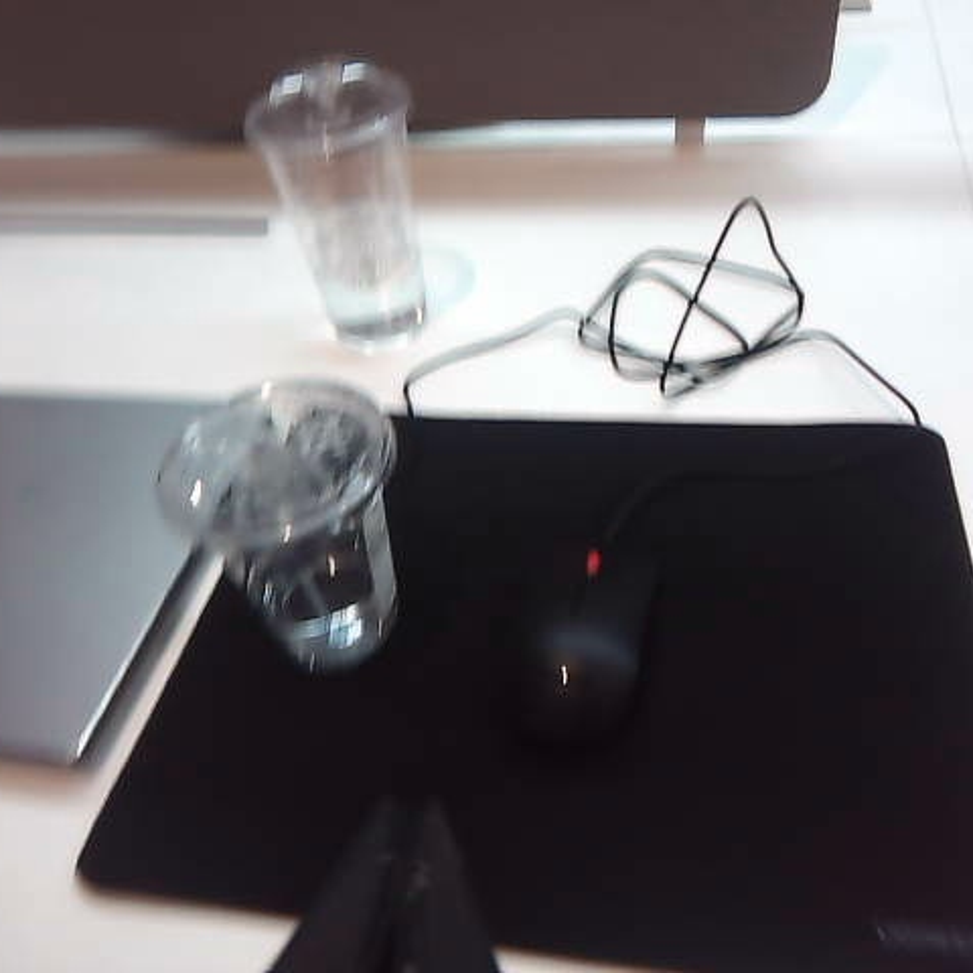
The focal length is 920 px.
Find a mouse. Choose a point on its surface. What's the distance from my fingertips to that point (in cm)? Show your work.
Where the fingertips would meet: pixel (414, 842), depth ≈ 9.6 cm
Mouse: pixel (580, 647), depth ≈ 38.2 cm
Forward = object depth - fingertip depth = 38.2 - 9.6 = 28.6 cm
Right of the fingertips ≈ 4.2 cm
Down from the fingertips ≈ 3.1 cm
Total distance = sqrt(forward^2 + right^2 + down^2) = sqrt(28.6^2 + 4.2^2 + 3.1^2) = 29.1 cm
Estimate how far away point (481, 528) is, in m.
0.472
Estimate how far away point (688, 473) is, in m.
0.482
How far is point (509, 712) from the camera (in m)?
0.394
